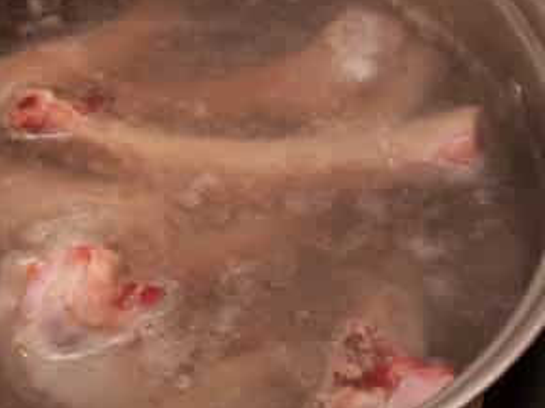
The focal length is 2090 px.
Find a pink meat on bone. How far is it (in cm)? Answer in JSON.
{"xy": [262, 159], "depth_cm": 73.3}
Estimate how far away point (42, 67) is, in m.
0.770
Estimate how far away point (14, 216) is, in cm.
71.7
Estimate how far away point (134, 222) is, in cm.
71.4
